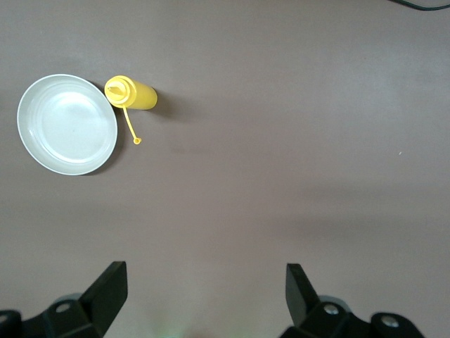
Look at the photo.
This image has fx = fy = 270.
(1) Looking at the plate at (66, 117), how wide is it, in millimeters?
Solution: Approximately 199 mm.
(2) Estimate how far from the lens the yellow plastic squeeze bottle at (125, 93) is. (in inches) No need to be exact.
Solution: Approximately 16 in.
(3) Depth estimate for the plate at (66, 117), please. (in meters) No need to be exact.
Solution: Approximately 0.55 m.
